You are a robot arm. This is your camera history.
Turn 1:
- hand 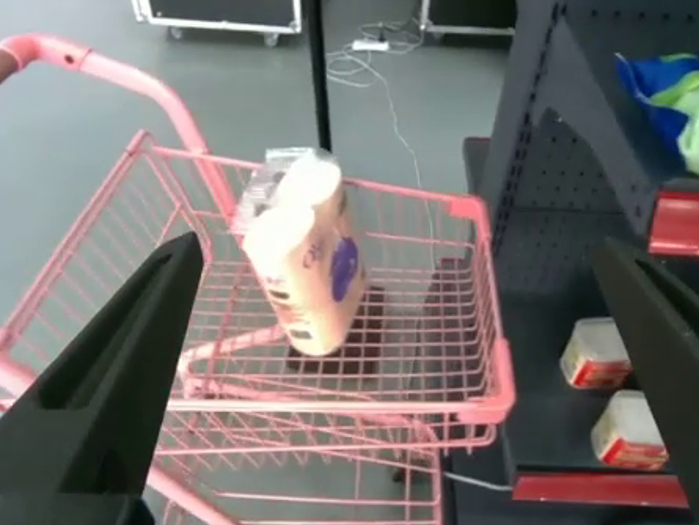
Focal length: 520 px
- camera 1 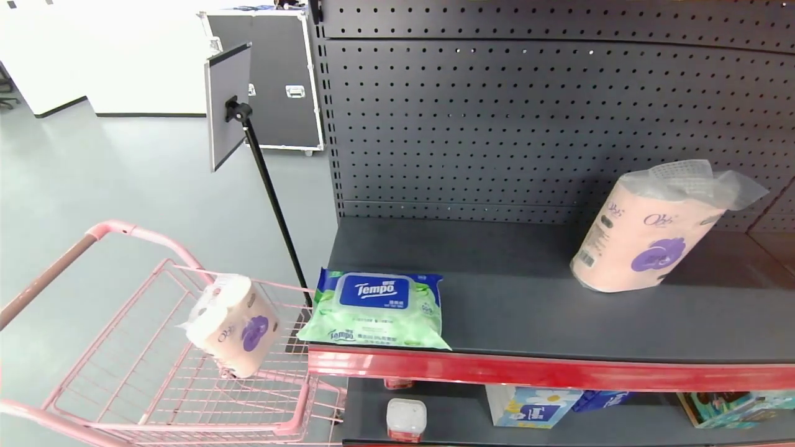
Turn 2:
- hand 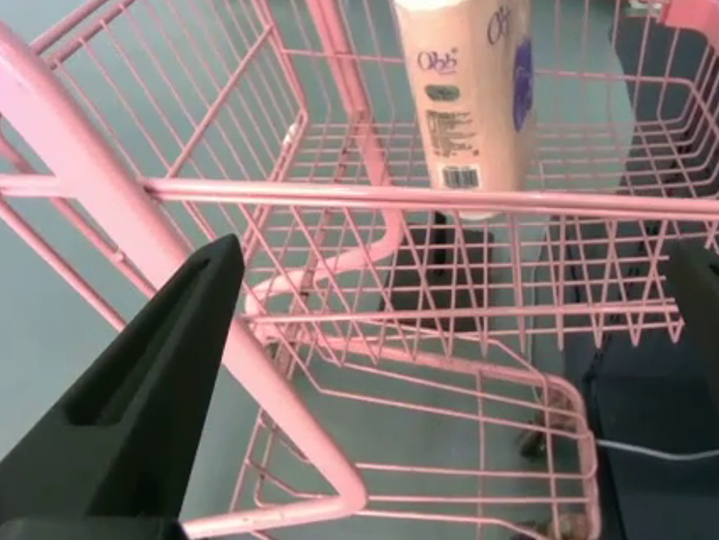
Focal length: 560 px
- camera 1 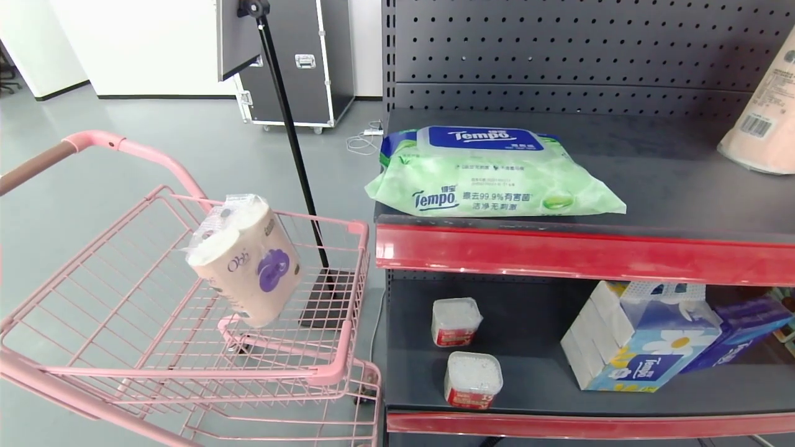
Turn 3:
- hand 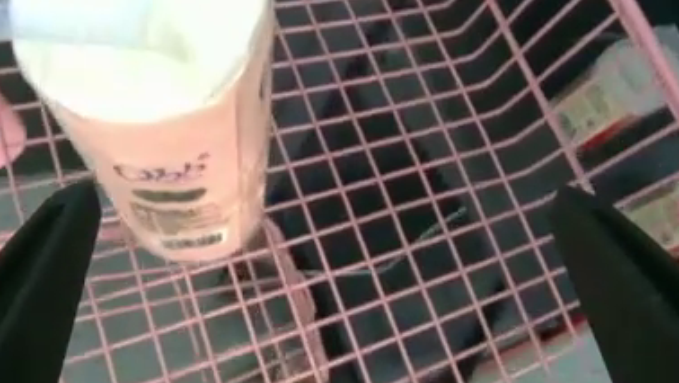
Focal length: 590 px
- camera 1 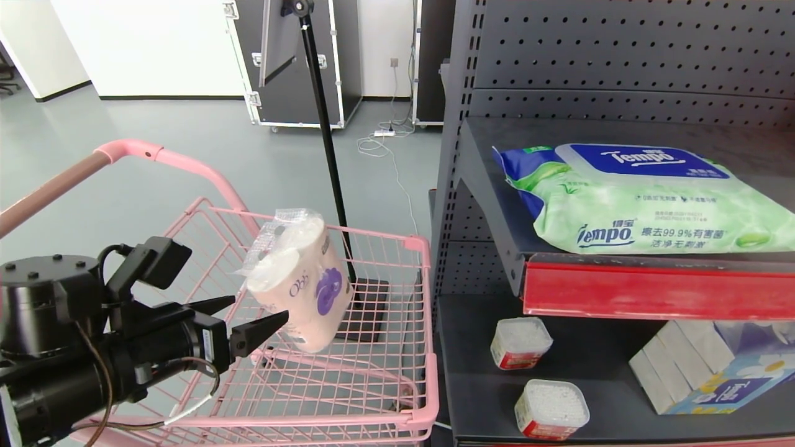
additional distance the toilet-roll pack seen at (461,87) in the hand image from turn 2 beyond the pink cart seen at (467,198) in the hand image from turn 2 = 122 millimetres
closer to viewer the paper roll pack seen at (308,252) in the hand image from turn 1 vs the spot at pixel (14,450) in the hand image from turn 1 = the spot at pixel (14,450) in the hand image from turn 1
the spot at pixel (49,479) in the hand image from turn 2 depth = 74 millimetres
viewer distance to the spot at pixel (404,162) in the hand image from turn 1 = 1989 millimetres
